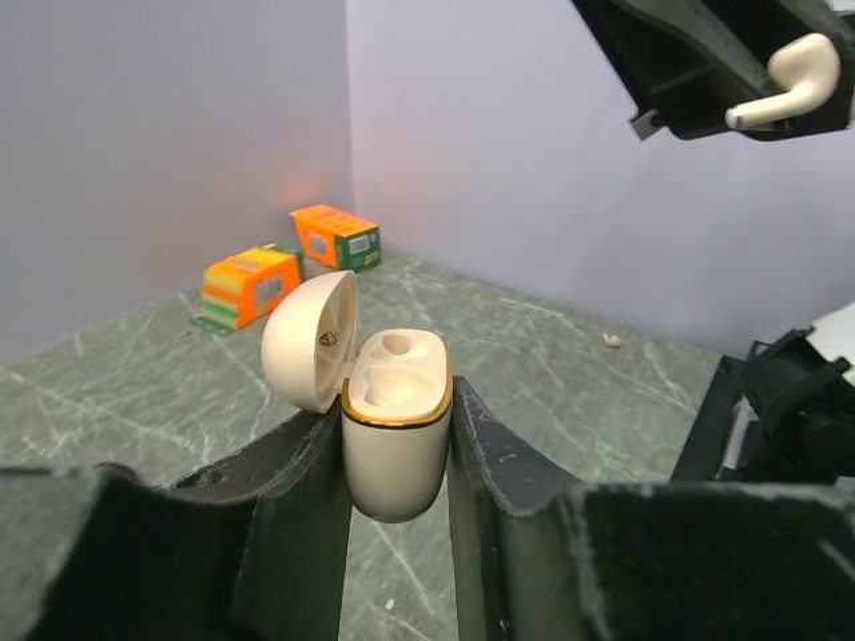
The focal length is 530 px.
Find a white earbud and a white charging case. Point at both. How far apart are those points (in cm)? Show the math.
White earbud: pixel (806, 67), depth ≈ 13.8 cm
White charging case: pixel (393, 383), depth ≈ 11.1 cm
Difference in the image plane ≈ 13.5 cm
Depth difference = 13.8 − 11.1 = 2.7 cm
Straight-line distance = √(difference in the image plane² + depth difference²) = √(13.5² + 2.7²) = 13.8 cm
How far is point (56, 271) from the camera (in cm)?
65.3
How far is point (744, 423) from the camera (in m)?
0.55
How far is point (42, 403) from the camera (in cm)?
56.3
